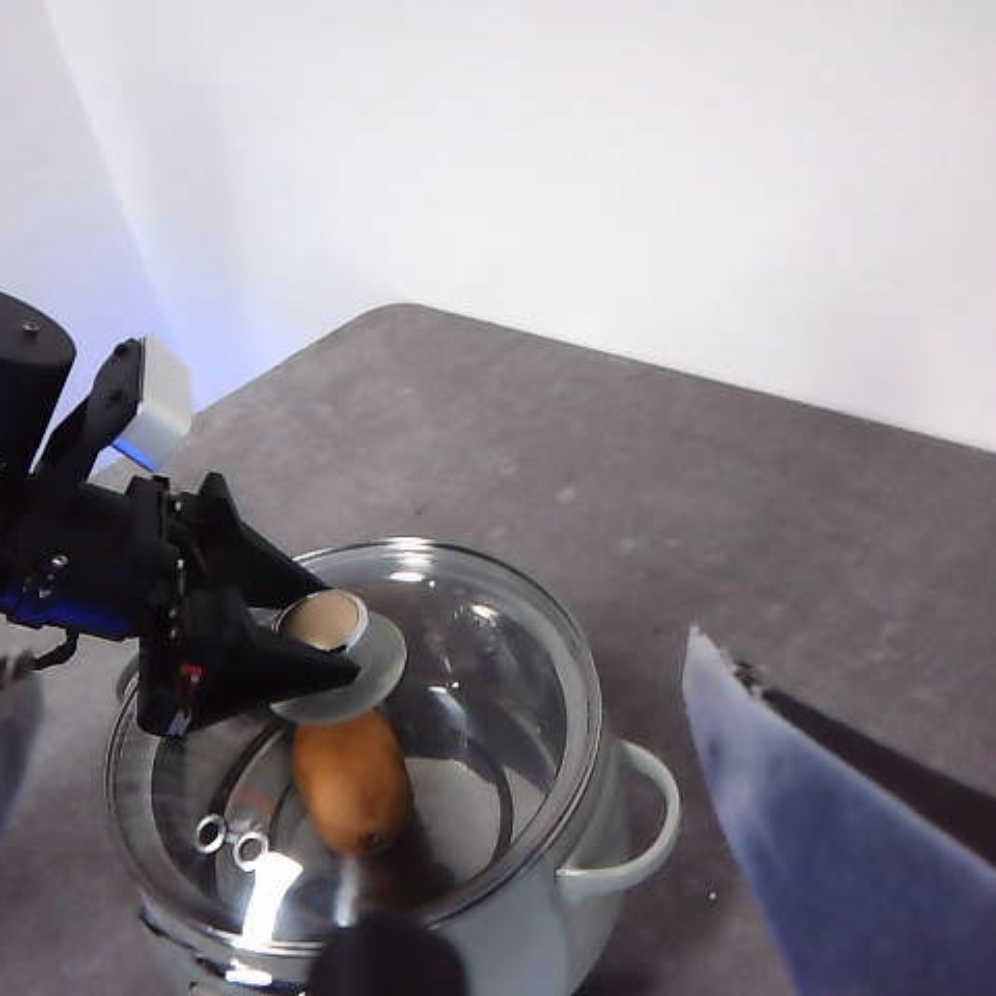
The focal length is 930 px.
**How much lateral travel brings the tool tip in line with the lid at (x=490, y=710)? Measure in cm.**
6.8 cm to the right, approximately.

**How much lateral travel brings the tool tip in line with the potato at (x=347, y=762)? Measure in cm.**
1.1 cm to the left, approximately.

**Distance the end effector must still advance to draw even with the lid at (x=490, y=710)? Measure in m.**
About 0.331 m along the axis.

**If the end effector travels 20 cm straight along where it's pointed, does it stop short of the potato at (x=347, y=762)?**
Yes

